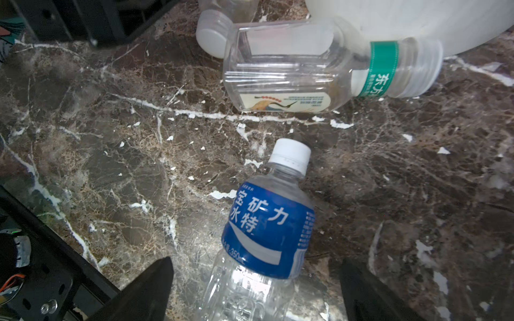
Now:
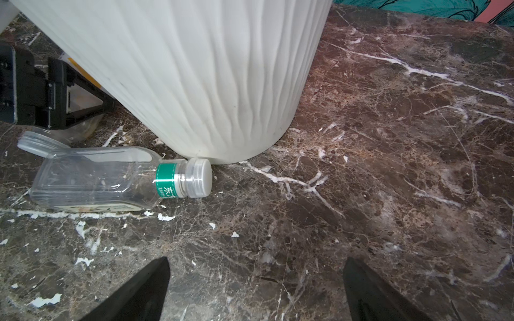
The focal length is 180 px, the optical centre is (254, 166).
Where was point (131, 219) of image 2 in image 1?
[297, 124]
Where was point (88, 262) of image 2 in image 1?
[257, 164]
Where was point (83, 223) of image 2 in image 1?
[244, 125]
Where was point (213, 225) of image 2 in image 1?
[408, 137]
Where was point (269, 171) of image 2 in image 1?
[497, 70]
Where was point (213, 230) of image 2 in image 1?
[409, 143]
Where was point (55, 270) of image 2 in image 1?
[225, 168]
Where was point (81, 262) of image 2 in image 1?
[250, 163]
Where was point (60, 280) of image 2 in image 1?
[232, 178]
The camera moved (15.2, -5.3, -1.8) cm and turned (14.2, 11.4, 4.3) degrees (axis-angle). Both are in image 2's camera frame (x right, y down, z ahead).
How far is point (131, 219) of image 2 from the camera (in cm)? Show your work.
In image 1: (297, 124)
Lens distortion: small
Without the rotation = (297, 124) rotated by (-14.2, -11.4, -4.3) degrees = (258, 168)
Disparity in x = 258 - 131 = 127 px
Pixels from centre = 258 - 254 = 4 px
Depth = (focal length * move right - pixels from centre * move ahead) / disparity = (180 * 15.2 - 4 * (-1.8)) / 127 = (2736 - (-7.2)) / 127 = 2743.2 / 127 = 21.6 cm
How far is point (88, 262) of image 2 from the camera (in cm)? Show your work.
In image 1: (257, 164)
Lens distortion: small, but non-square pixels can throw off triangulation
Depth by eye ~ 19.8 cm
